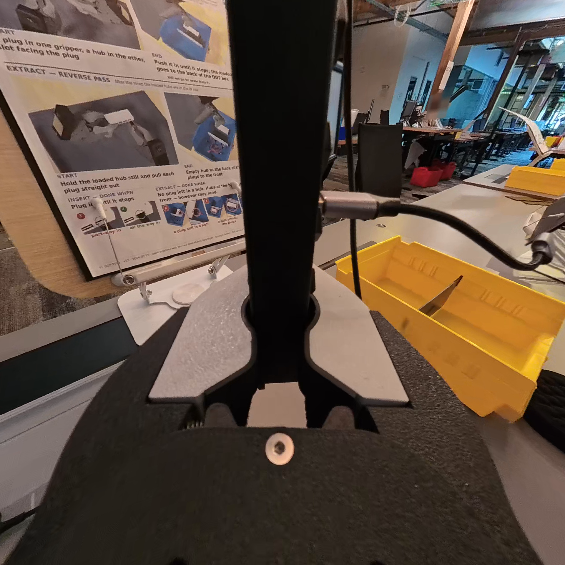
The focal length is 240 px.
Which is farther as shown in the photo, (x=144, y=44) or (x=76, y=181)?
(x=144, y=44)

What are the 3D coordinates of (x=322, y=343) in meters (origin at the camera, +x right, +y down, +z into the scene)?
(0.013, 0.020, 0.079)

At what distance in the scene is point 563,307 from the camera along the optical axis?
35.6 cm

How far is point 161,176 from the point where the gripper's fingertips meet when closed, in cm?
25.2

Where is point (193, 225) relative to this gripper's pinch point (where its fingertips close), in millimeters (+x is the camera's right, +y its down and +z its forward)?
(-124, -71, 187)

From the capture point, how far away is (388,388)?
0.07 m

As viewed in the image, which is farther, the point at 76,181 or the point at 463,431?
the point at 76,181

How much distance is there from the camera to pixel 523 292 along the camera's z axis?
38.6cm

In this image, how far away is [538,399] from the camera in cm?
31.8

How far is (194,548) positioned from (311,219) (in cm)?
7.0

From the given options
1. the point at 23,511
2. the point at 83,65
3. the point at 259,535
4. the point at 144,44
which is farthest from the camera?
the point at 144,44

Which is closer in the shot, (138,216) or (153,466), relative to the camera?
(153,466)

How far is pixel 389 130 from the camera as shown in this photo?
52.41 inches

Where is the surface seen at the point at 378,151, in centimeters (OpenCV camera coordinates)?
(52.7, -72.3, 130.4)

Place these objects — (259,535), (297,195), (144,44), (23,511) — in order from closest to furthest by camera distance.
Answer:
(259,535) → (297,195) → (23,511) → (144,44)

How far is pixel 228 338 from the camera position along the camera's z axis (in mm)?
80

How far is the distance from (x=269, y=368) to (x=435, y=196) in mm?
1552

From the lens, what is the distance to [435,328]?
1.020ft

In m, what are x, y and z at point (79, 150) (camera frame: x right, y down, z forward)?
(-0.213, -0.138, 0.248)

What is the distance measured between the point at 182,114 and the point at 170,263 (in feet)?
0.63

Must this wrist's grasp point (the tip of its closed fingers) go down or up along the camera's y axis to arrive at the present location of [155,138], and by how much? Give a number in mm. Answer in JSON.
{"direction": "up", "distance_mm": 167}

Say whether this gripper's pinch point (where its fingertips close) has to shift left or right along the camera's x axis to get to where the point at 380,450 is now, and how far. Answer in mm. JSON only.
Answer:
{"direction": "right", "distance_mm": 21}

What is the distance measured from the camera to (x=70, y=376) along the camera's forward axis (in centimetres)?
32.6

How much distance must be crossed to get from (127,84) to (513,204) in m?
1.67

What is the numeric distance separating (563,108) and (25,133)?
27.217 feet

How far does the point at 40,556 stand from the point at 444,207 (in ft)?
4.72

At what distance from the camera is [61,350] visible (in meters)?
0.36
